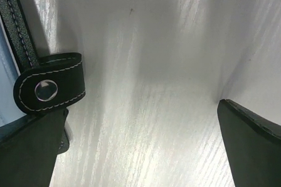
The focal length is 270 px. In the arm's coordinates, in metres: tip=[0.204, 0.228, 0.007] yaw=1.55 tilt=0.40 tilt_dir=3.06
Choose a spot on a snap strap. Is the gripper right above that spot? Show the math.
Snap strap: pixel (49, 89)
Spot straight below the gripper: (139, 102)
Error right in the image ≈ -0.040 m
Error up in the image ≈ 0.023 m
Image right, in the arm's axes = (cos(yaw), sin(yaw)) = (cos(1.55), sin(1.55)) = (0.021, 1.000)
Image up, in the arm's axes = (-sin(yaw), cos(yaw)) = (-1.000, 0.021)
Move = error right × image right + error up × image up = -0.040 × (0.021, 1.000) + 0.023 × (-1.000, 0.021) = (-0.024, -0.040) m
Target = tip + move = (0.204, 0.228) + (-0.024, -0.040) = (0.180, 0.188) m
Distance to move = √((-0.024)² + (-0.040)²) = 0.047 m
Lined up (within 0.02 m)? 0.047 ≥ 0.02, so no
